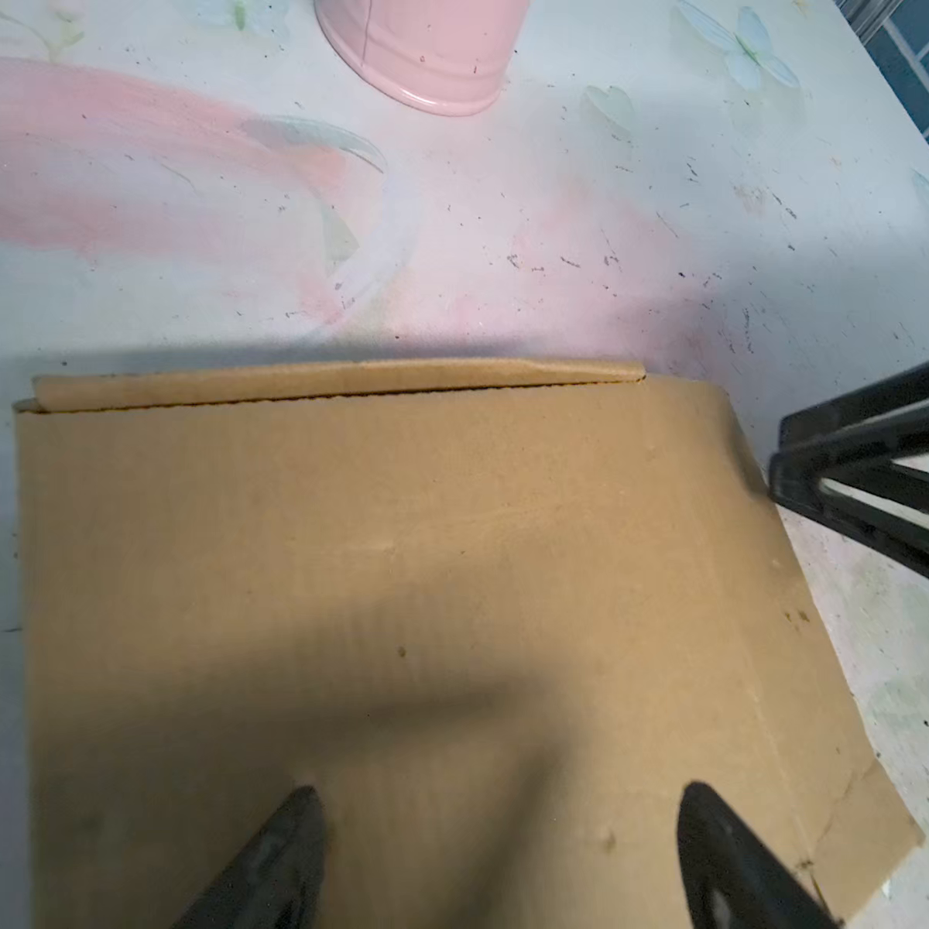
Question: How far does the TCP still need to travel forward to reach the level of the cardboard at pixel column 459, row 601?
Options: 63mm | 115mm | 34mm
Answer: 34mm

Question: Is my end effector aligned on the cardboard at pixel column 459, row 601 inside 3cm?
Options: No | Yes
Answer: Yes

